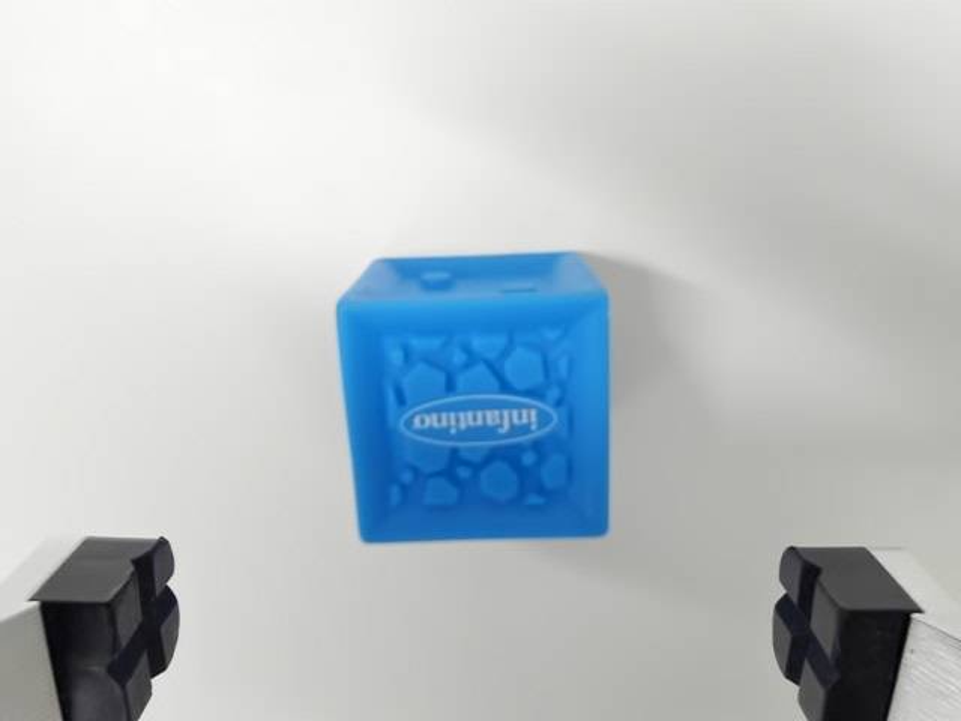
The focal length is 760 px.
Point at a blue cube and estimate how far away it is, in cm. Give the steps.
Pixel: (475, 356)
Endpoints: (346, 401), (607, 393)
Apparent span = √((607 − 346)² + (401 − 393)²) = 261 px
True span ≈ 5.3 cm
Distance = focal length × true span / apparent span = 760 × 5.3 / 261 = 15.4 cm
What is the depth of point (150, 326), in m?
0.20
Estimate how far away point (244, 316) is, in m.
0.20
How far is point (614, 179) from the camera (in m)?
0.19
